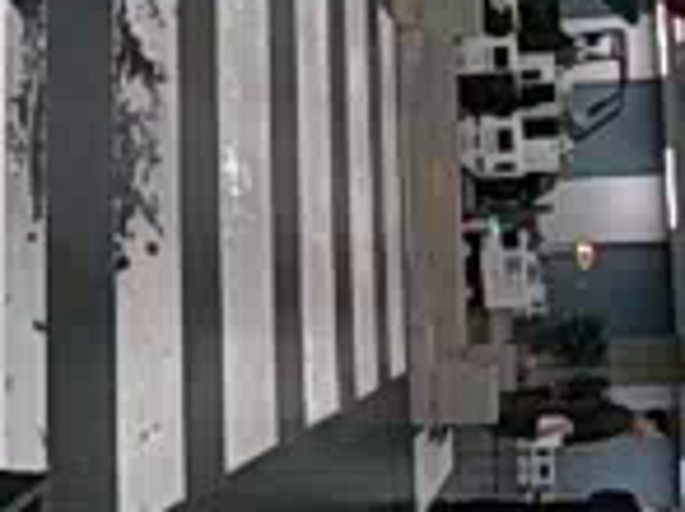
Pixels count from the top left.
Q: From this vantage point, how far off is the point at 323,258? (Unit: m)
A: 4.423 meters.
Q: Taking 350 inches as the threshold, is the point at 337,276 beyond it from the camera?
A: No.
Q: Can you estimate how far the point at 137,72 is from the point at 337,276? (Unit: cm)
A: 219.5 centimeters.
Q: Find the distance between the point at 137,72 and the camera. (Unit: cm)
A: 261.6 centimeters.
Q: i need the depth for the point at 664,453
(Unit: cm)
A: 1352.7 centimeters.
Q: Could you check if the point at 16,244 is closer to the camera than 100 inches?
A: Yes.
